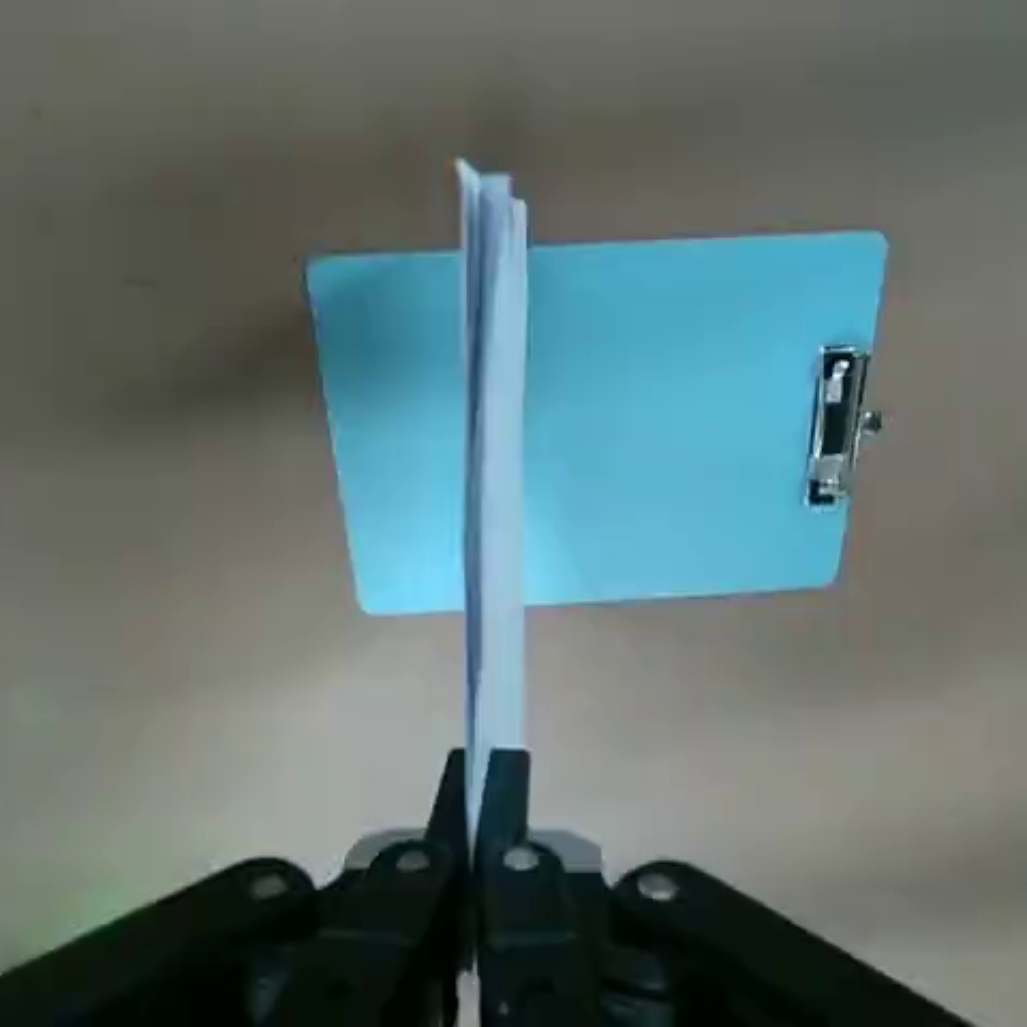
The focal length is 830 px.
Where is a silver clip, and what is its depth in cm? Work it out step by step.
Position in the image: (844, 422)
Endpoints: (839, 500), (855, 349)
Size in pixels = sqrt((855 - 839)**2 + (500 - 349)**2) = 152 px
True size ~ 9.4 cm
Depth = focal length * true size / size in pixels = 830 * 9.4 / 152 = 51.3 cm
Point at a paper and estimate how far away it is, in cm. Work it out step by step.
Position in the image: (493, 215)
Endpoints: (464, 503), (520, 503)
Size in pixels = 520 - 464 = 56 px
True size ~ 1.1 cm
Depth = focal length * true size / size in pixels = 830 * 1.1 / 56 = 16.3 cm
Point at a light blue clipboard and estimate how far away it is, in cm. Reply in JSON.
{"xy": [672, 351], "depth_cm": 46.6}
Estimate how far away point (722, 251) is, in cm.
44.2
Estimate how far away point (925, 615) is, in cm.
56.3
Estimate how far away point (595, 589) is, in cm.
53.7
